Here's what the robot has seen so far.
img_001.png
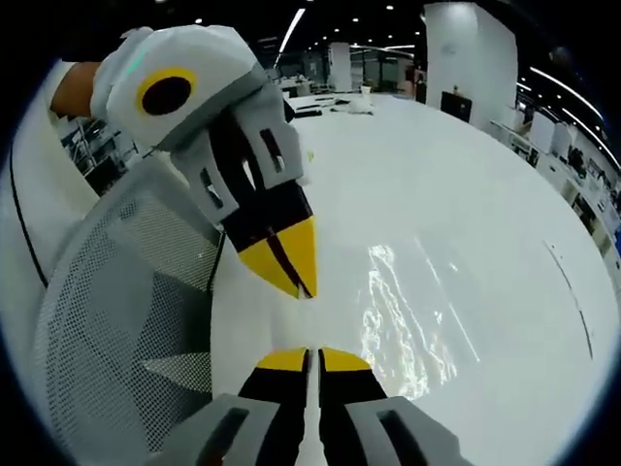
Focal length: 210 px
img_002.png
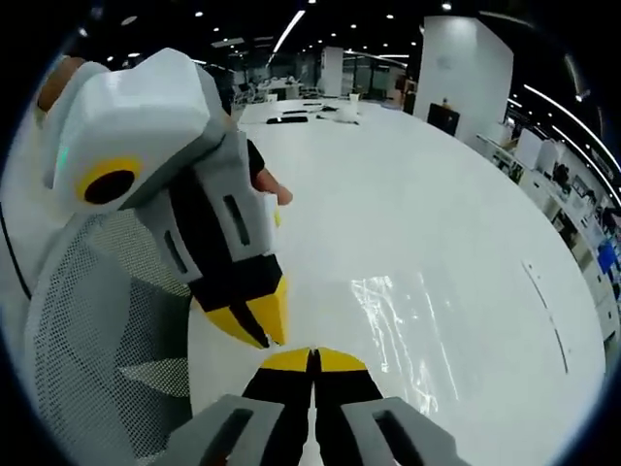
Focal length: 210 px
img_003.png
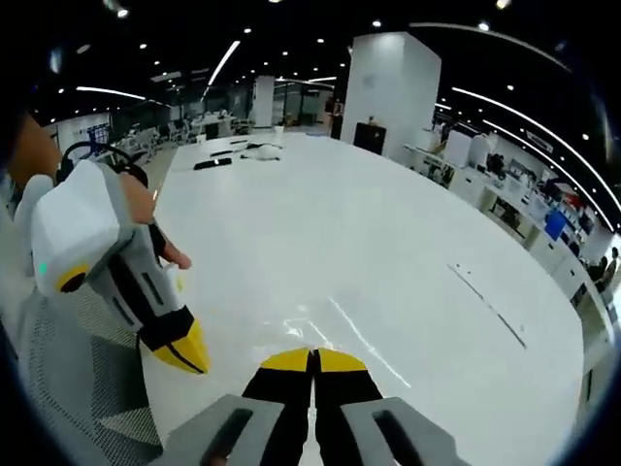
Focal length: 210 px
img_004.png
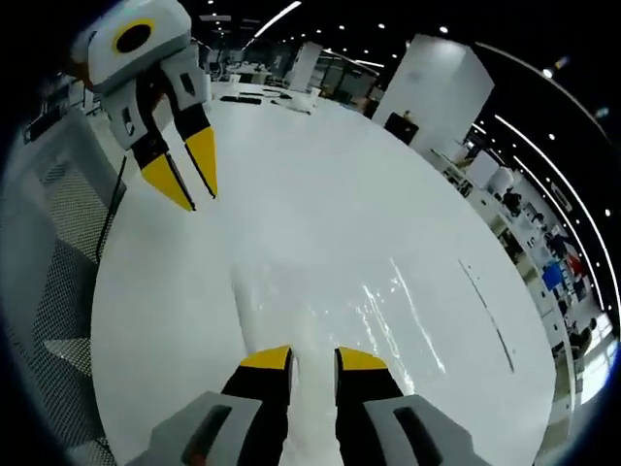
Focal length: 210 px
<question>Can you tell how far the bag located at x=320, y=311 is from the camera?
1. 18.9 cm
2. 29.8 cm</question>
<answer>1. 18.9 cm</answer>
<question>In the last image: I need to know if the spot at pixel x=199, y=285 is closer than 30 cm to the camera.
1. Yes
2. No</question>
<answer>1. Yes</answer>
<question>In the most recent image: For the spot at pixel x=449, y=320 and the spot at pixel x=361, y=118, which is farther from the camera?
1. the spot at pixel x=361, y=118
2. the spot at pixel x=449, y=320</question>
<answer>1. the spot at pixel x=361, y=118</answer>
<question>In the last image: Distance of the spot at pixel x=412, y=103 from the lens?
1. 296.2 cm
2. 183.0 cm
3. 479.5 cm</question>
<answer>2. 183.0 cm</answer>
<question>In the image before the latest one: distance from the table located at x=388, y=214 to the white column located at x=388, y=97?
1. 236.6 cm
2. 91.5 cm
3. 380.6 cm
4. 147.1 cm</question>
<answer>1. 236.6 cm</answer>
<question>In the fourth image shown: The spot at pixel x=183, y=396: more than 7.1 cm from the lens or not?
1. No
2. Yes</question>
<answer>2. Yes</answer>
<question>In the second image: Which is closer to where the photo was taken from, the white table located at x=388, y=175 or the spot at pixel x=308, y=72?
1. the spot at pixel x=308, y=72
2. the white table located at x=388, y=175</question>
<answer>2. the white table located at x=388, y=175</answer>
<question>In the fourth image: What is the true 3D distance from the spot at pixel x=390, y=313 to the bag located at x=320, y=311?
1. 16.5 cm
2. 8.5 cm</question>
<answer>2. 8.5 cm</answer>
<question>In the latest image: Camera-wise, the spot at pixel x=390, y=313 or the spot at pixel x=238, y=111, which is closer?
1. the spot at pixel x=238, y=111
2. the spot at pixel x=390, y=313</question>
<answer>2. the spot at pixel x=390, y=313</answer>
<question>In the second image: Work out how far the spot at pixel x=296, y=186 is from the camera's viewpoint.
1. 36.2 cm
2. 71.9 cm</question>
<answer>1. 36.2 cm</answer>
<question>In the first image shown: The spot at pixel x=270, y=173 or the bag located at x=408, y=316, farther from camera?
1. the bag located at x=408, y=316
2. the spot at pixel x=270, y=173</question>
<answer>1. the bag located at x=408, y=316</answer>
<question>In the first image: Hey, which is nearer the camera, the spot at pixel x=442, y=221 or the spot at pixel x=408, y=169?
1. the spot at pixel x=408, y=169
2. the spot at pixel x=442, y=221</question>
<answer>2. the spot at pixel x=442, y=221</answer>
